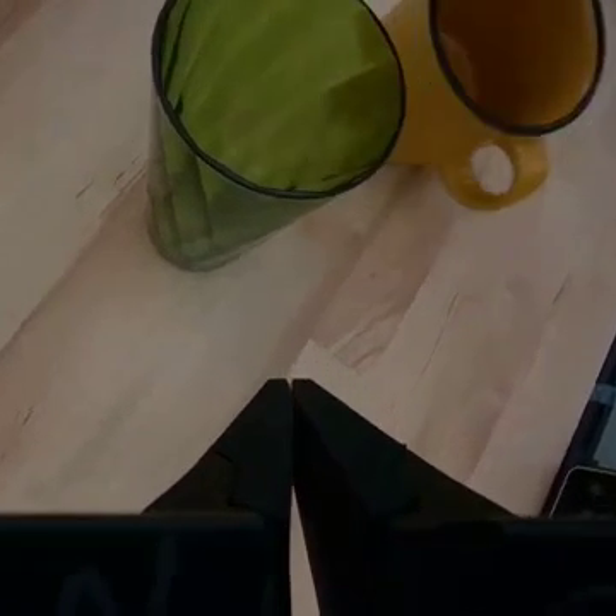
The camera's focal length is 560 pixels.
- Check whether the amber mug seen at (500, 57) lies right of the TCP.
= yes
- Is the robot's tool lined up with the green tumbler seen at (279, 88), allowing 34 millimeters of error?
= no
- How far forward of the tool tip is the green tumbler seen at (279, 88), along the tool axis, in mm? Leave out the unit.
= 164
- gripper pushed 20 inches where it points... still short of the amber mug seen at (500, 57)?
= no
